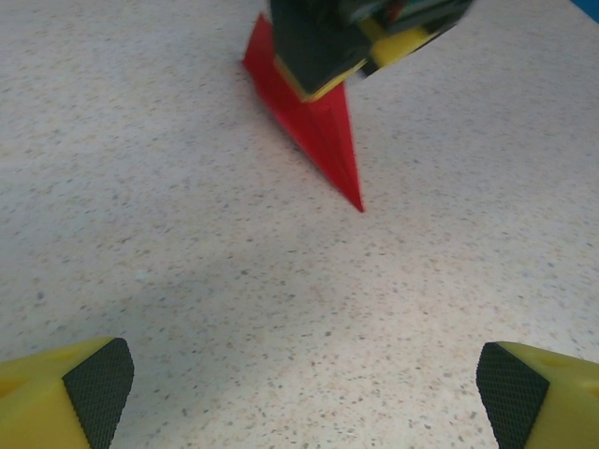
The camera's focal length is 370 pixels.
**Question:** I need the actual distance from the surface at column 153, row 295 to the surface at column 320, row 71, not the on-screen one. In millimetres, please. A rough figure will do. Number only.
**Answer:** 182

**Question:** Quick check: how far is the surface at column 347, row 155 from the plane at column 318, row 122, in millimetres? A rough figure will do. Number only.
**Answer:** 39

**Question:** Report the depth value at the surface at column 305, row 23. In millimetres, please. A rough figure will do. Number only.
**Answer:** 183

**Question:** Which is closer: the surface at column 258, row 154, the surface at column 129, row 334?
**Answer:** surface at column 129, row 334

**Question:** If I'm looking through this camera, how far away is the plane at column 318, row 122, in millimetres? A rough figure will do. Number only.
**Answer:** 317

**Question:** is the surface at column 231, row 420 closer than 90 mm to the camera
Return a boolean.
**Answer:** False

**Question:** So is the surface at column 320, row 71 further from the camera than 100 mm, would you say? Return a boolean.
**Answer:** True

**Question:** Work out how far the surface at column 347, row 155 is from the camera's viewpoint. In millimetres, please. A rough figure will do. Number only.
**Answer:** 311

